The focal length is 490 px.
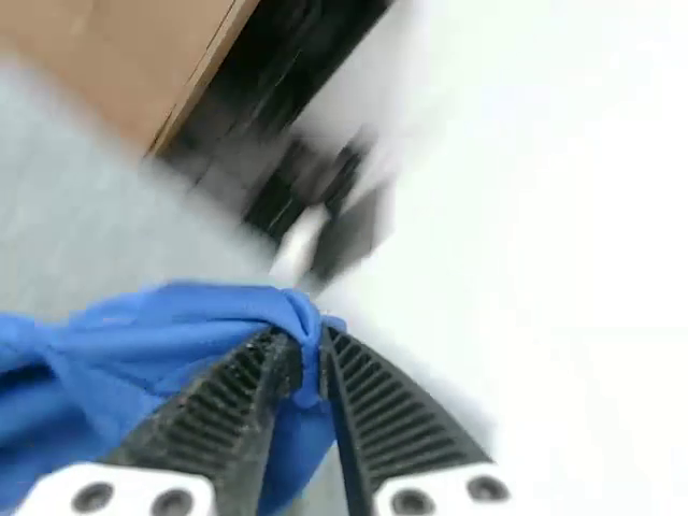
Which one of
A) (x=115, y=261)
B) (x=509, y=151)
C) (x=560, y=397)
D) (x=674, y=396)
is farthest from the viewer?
(x=509, y=151)

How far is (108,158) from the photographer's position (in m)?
0.47

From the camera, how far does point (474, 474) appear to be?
7.6 cm

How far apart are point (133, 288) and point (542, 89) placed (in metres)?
0.80

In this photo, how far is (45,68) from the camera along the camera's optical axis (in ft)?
3.67

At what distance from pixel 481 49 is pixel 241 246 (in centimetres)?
88.7

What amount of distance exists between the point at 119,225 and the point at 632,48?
79.9 centimetres

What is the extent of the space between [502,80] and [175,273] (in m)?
0.83

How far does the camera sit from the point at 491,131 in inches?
37.89

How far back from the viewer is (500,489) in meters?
0.07

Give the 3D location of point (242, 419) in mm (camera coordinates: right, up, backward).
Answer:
(-18, -32, -93)

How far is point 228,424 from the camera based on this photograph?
9.1cm

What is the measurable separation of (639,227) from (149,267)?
58.4 centimetres

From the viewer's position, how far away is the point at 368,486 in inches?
3.10

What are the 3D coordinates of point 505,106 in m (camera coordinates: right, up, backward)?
(0.330, 0.284, -0.966)

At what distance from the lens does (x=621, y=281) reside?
0.61 metres

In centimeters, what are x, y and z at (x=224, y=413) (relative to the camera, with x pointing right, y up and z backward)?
(-2.2, -3.1, -9.4)

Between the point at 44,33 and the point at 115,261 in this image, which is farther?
the point at 44,33

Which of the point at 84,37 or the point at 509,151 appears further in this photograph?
the point at 84,37

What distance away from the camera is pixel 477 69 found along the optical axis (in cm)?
111.0

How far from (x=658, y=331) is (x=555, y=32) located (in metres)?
0.65

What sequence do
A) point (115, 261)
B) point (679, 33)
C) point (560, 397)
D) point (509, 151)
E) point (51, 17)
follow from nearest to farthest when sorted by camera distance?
point (115, 261)
point (560, 397)
point (679, 33)
point (509, 151)
point (51, 17)

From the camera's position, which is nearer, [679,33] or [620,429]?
[620,429]
